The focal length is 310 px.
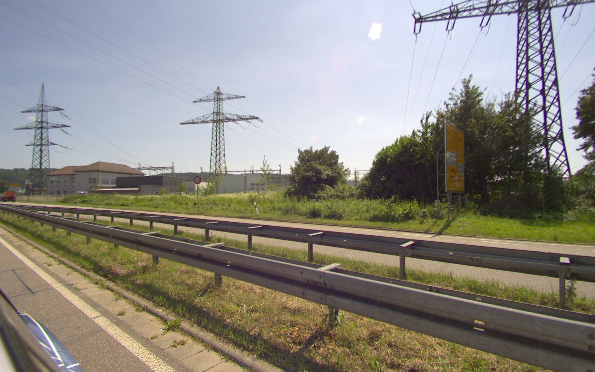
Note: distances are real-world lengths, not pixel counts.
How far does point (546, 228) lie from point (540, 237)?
156 centimetres

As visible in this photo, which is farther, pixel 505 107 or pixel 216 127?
pixel 216 127

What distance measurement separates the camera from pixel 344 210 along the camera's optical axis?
1917cm

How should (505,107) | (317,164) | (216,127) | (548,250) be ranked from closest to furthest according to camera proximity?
(548,250) < (505,107) < (317,164) < (216,127)

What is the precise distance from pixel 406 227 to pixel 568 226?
22.7 ft

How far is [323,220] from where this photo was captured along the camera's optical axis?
742 inches

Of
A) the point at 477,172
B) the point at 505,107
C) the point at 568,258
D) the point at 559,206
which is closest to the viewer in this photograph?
the point at 568,258

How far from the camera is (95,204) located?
1907 inches

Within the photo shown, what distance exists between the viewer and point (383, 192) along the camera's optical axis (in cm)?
2524

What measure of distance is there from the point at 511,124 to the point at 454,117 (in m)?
3.68

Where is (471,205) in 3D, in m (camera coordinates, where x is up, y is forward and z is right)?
(-1.17, 18.65, 10.76)

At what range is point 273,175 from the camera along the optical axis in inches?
1459

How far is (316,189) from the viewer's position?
3011 cm

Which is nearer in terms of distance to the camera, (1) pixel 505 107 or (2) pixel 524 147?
(2) pixel 524 147

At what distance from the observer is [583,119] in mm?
20461

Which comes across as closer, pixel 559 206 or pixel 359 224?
pixel 359 224

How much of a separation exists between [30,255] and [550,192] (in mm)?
24737

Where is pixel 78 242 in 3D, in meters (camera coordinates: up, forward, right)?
(-1.53, 8.46, -5.86)

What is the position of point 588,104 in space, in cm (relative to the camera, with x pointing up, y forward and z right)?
(525, 2089, 1994)

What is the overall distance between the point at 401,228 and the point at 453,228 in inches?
89.1

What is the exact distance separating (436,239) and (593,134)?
70.9 ft

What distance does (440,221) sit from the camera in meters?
15.4

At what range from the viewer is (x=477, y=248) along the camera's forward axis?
31.9ft
